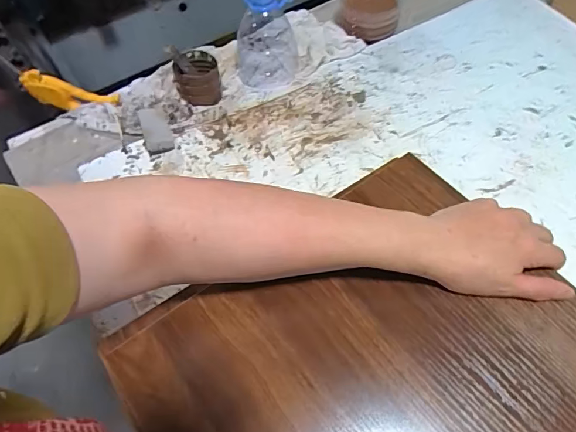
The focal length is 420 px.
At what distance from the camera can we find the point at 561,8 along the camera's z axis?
72.7cm

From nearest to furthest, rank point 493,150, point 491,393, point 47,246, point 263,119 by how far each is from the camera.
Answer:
point 47,246 → point 491,393 → point 493,150 → point 263,119

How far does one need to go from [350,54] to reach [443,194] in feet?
1.301

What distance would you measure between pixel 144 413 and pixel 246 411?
0.243 feet

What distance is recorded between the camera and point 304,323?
32.8 centimetres

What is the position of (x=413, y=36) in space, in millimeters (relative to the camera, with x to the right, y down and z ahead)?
(216, -305, 716)

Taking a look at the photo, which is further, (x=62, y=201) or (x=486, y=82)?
(x=486, y=82)

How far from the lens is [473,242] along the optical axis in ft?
1.031

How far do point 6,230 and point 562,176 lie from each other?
606 mm

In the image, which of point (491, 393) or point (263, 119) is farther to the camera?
point (263, 119)

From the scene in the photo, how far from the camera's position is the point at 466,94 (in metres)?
0.632

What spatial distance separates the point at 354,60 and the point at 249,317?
0.515 metres

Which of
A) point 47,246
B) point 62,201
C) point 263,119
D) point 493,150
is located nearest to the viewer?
point 47,246

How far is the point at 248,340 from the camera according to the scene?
324 mm

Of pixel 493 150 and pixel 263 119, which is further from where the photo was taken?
pixel 263 119

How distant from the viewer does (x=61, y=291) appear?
22.2 centimetres

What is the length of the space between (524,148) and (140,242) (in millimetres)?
538

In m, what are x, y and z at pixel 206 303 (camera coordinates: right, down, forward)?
(-0.065, 0.072, 0.342)

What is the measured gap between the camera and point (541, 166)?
0.555 metres

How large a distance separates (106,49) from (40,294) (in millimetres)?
1698

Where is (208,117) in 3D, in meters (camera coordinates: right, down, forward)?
(-0.118, -0.146, 0.646)

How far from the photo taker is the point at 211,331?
0.331m

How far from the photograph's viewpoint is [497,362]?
0.300 meters
